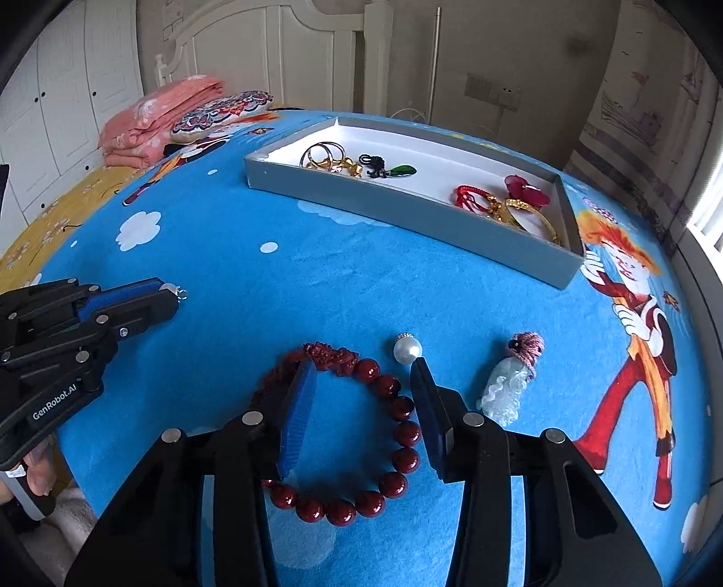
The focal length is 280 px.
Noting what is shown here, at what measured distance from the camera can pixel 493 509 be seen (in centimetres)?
4.1

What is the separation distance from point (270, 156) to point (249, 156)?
3.1 centimetres

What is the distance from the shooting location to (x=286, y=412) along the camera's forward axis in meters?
0.078

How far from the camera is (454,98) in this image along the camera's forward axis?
706 millimetres

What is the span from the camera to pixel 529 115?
0.621 m

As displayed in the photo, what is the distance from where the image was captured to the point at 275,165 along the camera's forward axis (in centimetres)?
21.0

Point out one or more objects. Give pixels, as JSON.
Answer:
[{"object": "dark-red beaded bracelet", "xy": [401, 433]}]

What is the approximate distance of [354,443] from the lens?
0.110 m

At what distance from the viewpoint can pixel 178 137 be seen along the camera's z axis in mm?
639

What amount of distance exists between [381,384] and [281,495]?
0.067 meters

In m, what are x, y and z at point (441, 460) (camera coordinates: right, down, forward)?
(0.022, 0.045, 0.066)

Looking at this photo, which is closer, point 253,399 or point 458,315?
point 253,399

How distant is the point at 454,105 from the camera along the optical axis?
28.49 inches

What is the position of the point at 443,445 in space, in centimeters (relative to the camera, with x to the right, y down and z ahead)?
(2.2, 4.1, 6.8)

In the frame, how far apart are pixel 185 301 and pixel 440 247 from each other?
0.591 feet

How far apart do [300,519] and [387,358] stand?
0.089m

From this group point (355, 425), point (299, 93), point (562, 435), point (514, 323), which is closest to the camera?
point (562, 435)

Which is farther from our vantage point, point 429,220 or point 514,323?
point 429,220
